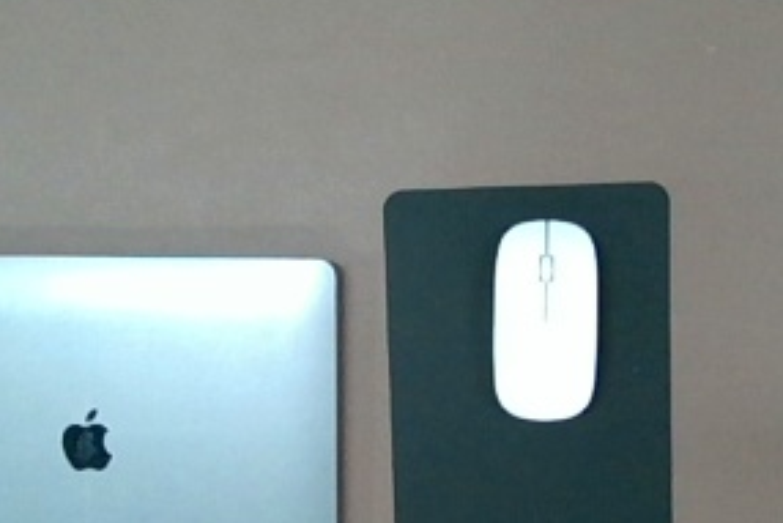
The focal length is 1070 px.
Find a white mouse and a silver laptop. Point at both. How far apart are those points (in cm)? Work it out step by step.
White mouse: pixel (548, 275), depth: about 60.6 cm
Silver laptop: pixel (86, 431), depth: about 63.6 cm
Offset in the image plane: about 29.0 cm
Depth offset = 63.6 - 60.6 = 3.0 cm
Total distance = sqrt(offset in the image plane^2 + depth offset^2) = sqrt(29.0^2 + 3.0^2) = 29.2 cm
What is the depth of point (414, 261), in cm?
61.7
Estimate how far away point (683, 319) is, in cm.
61.4
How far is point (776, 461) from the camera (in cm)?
62.1
